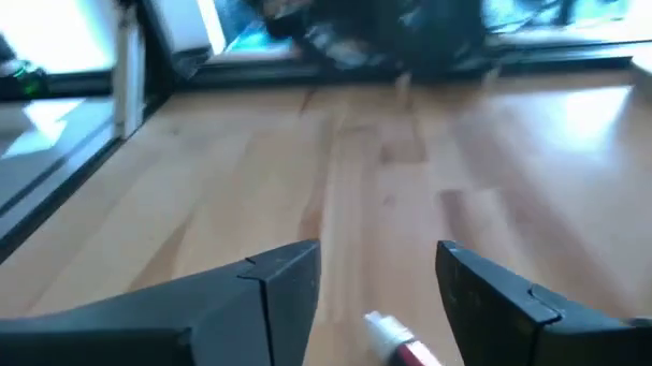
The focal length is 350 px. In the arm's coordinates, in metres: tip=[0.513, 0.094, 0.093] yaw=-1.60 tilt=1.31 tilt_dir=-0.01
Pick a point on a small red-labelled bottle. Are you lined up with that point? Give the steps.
Small red-labelled bottle: pixel (406, 349)
Going straight down, the gripper lands: below the picture
Gap right in the picture ≈ 0.009 m
Gap up in the picture ≈ 0.017 m
Picture right, in the arm's axes = (cos(yaw), sin(yaw)) = (cos(-1.60), sin(-1.60)) = (-0.029, -1.000)
Picture up, in the arm's axes = (-sin(yaw), cos(yaw)) = (1.000, -0.029)
Move = gap right · picture right + gap up · picture up = 0.009 · (-0.029, -1.000) + 0.017 · (1.000, -0.029) = (0.017, -0.009) m
Target = tip + move = (0.513, 0.094) + (0.017, -0.009) = (0.530, 0.085) m
Length of the move = √(0.017² + (-0.009)²) = 0.019 m
Lined up (within 0.02 m)? 0.019 < 0.02, so yes
